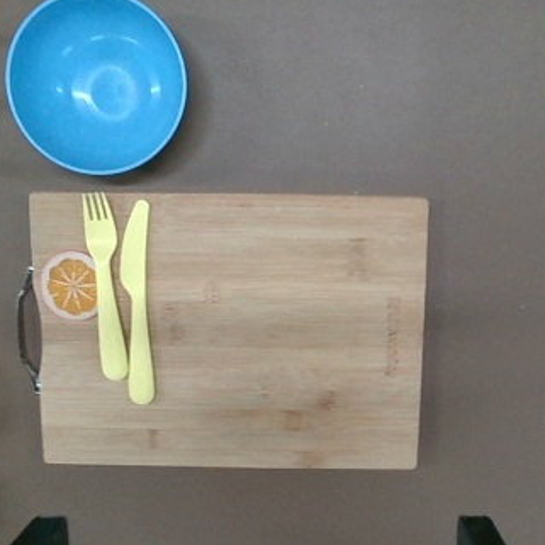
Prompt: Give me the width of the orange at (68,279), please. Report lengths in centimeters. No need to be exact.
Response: 5

